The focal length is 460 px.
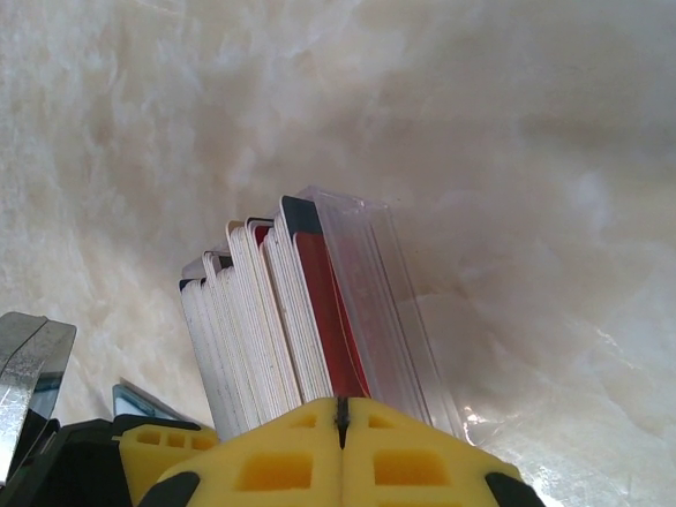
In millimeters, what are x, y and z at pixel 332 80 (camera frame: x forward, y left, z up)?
(187, 2, 72)

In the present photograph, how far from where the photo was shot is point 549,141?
0.138m

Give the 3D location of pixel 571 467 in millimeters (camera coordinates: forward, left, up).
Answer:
(145, -76, -69)

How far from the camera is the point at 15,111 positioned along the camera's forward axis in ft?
1.377

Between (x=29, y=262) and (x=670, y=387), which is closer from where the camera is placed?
(x=670, y=387)

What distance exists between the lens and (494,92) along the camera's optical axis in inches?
5.78

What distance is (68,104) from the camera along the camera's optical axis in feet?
1.141

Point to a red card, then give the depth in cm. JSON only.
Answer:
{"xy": [324, 317], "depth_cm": 11.6}

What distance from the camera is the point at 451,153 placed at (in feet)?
0.520

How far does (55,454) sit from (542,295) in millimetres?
193

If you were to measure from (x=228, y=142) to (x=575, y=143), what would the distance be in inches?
6.40

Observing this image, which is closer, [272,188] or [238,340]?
[238,340]

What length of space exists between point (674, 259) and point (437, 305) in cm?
7.4

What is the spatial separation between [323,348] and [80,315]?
1.118ft

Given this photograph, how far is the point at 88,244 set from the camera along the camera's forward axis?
35.3 cm

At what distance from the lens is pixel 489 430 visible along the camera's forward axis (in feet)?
0.531

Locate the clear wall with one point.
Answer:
[376, 294]

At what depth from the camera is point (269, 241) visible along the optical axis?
0.123 metres

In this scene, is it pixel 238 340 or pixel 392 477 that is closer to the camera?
pixel 392 477
